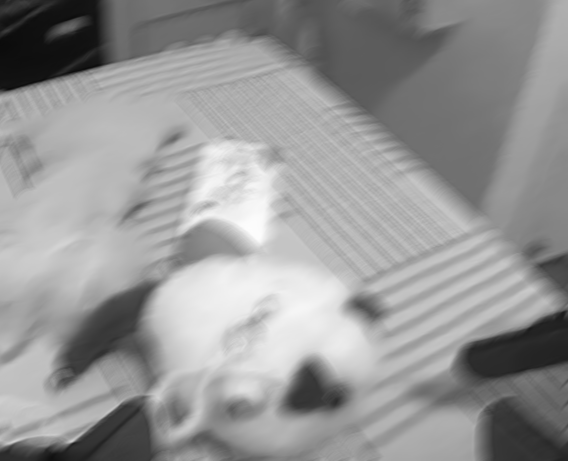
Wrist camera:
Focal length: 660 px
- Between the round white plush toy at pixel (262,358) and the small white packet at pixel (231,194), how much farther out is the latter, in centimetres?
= 12
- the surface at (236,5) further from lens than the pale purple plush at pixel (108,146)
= Yes
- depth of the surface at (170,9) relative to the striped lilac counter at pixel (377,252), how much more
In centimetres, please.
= 90
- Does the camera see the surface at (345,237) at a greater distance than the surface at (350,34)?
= No
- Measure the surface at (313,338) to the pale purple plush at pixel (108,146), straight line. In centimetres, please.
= 18
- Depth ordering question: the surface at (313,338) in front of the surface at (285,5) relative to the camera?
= Yes
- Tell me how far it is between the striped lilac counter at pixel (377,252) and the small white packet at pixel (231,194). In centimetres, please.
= 8
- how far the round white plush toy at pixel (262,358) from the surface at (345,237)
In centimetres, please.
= 15
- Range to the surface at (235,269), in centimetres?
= 23
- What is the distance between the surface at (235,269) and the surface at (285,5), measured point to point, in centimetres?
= 113
